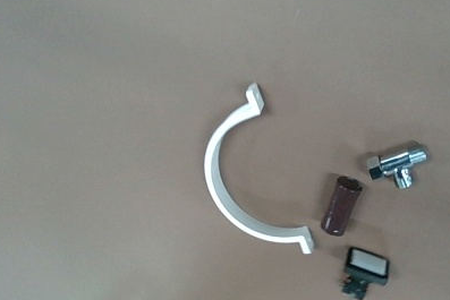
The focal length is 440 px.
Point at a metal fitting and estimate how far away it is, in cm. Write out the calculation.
Position in the image: (395, 165)
Endpoints: (371, 179), (426, 157)
Apparent size = √((426 - 371)² + (179 - 157)²) = 59 px
Actual size ≈ 5.8 cm
Depth = focal length · actual size / apparent size = 440 · 5.8 / 59 = 43.3 cm
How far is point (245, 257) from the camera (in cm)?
56.5
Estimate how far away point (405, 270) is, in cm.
52.2
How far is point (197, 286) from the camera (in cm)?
60.6
